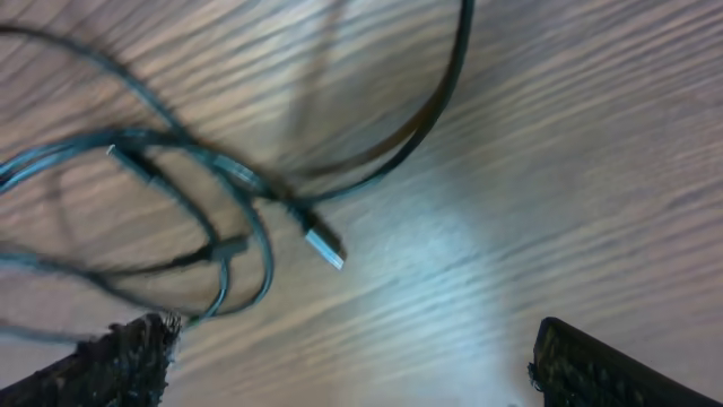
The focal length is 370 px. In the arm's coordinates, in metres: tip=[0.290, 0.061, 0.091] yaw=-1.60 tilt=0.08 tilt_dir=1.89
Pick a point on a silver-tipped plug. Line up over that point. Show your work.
Silver-tipped plug: pixel (325, 248)
Spot straight below the gripper: (374, 183)
Offset right in the image: about -0.025 m
Offset up in the image: about -0.039 m
Image right, in the arm's axes = (cos(yaw), sin(yaw)) = (cos(-1.60), sin(-1.60)) = (-0.029, -1.000)
Image up, in the arm's axes = (-sin(yaw), cos(yaw)) = (1.000, -0.029)
Move = offset right * image right + offset up * image up = -0.025 * (-0.029, -1.000) + (-0.039) * (1.000, -0.029) = (-0.038, 0.026) m
New position = tip + move = (0.290, 0.061) + (-0.038, 0.026) = (0.252, 0.087) m
Distance to move = sqrt((-0.038)^2 + 0.026^2) = 0.046 m
Lined up already (within 0.02 m)? 0.046 >= 0.02, so no
